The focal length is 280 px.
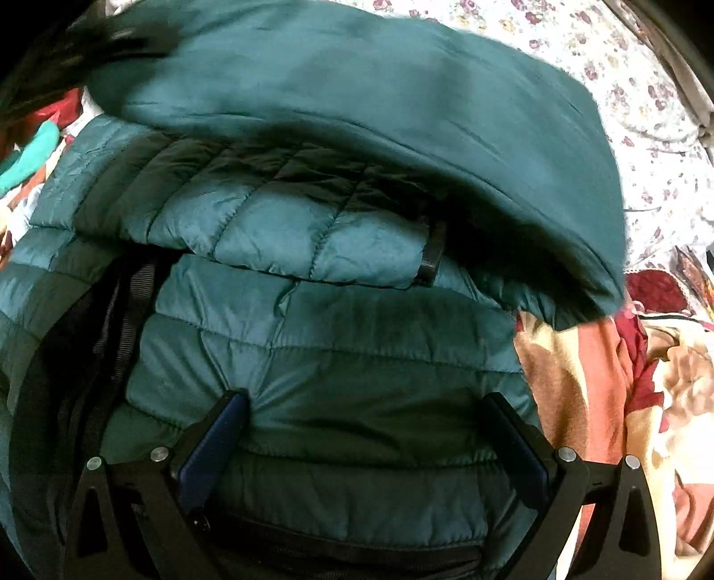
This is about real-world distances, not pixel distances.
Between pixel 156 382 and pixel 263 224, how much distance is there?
0.086 metres

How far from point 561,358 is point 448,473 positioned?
0.392 ft

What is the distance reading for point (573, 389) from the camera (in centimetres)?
12.6

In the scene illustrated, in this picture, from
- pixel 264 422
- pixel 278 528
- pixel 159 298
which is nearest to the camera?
pixel 278 528

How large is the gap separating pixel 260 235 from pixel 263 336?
4.7cm

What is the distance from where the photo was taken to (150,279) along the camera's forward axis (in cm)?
11.7

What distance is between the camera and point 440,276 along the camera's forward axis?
142mm

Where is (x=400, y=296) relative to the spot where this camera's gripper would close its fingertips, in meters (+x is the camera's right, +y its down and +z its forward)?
(0.019, -0.046, 0.006)

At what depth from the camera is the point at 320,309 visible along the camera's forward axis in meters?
0.123

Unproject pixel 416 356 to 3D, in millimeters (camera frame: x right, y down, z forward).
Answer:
(24, 17, 115)

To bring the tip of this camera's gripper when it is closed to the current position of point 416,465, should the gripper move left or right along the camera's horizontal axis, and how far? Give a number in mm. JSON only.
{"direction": "right", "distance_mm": 20}

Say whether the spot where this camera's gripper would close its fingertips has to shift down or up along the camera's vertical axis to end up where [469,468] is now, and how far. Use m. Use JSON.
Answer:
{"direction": "down", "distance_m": 0.022}

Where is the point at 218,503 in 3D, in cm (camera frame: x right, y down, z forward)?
(-4.9, 6.5, 7.0)

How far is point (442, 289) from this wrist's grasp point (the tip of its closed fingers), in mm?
70

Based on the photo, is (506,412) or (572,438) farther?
(572,438)

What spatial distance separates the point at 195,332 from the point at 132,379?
1.50 inches

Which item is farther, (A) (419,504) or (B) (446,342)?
(B) (446,342)

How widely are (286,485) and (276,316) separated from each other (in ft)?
0.229

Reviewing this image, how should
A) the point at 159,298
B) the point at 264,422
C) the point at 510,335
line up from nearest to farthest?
the point at 264,422, the point at 159,298, the point at 510,335

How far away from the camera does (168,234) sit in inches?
4.49

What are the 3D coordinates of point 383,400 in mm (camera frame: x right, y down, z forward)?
(9, 32, 101)

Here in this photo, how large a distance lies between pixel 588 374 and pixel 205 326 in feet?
0.824

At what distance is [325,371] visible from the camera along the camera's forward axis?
10.5 cm

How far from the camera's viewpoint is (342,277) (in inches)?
5.05

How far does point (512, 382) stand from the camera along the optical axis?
11.4 cm

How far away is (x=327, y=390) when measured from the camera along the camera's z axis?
3.97 inches

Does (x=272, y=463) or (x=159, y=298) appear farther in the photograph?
(x=159, y=298)
